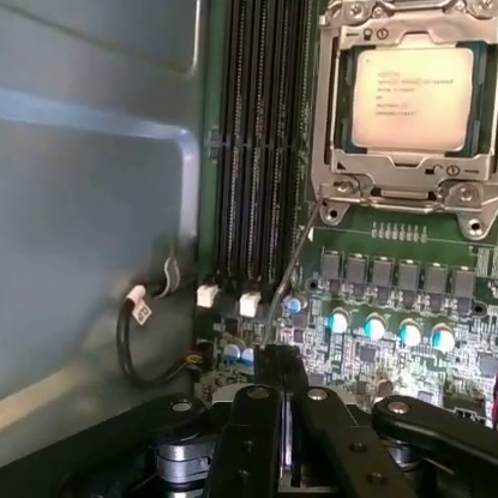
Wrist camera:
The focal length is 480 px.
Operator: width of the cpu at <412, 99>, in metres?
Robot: 0.043
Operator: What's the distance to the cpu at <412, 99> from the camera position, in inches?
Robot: 7.0
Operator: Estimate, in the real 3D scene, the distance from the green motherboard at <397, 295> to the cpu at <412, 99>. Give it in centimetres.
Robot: 7.8
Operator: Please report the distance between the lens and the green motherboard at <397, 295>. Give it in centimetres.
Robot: 19.3
